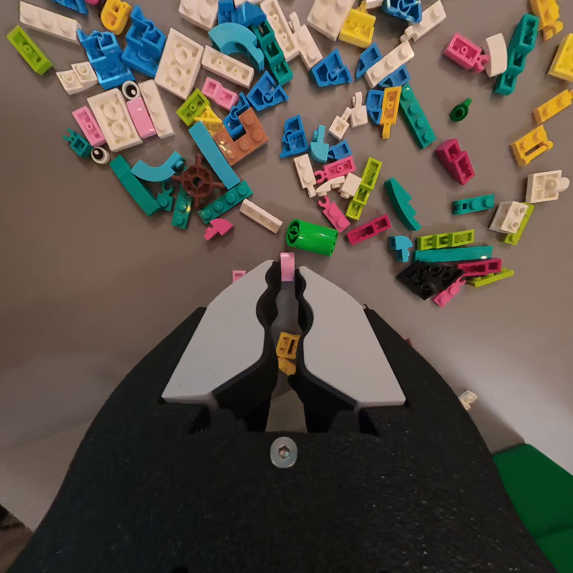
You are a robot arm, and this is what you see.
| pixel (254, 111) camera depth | 126mm. |
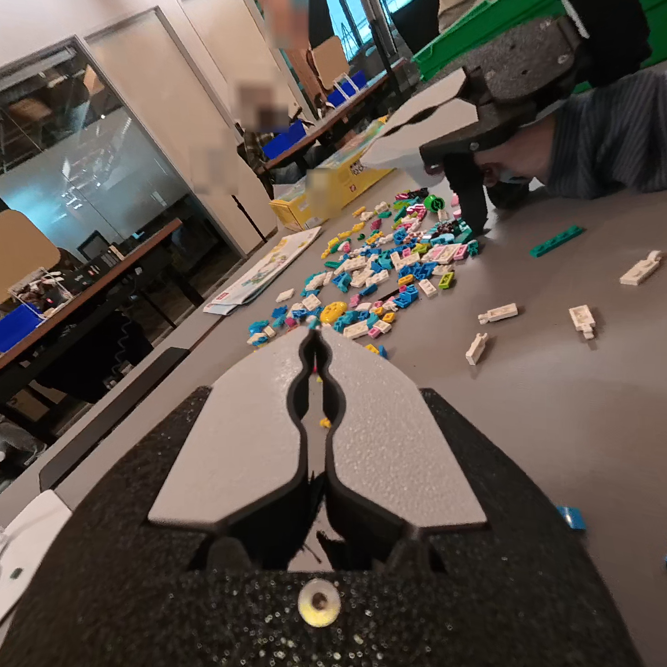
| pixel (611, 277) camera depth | 212mm. |
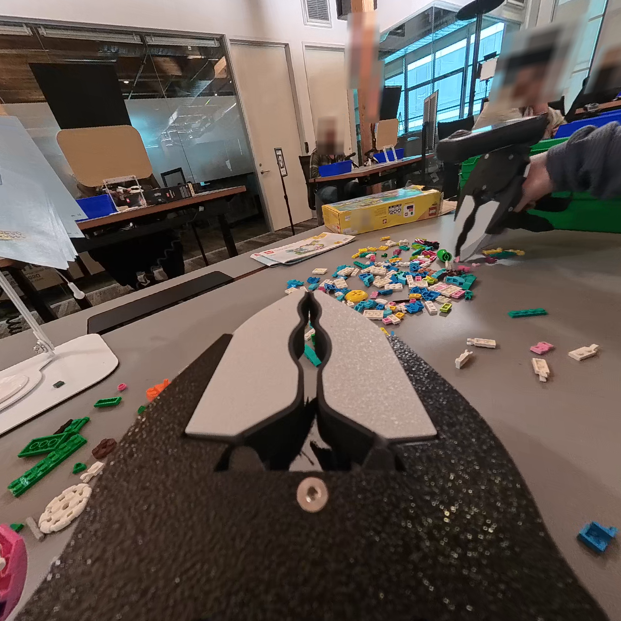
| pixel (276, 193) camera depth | 4294mm. |
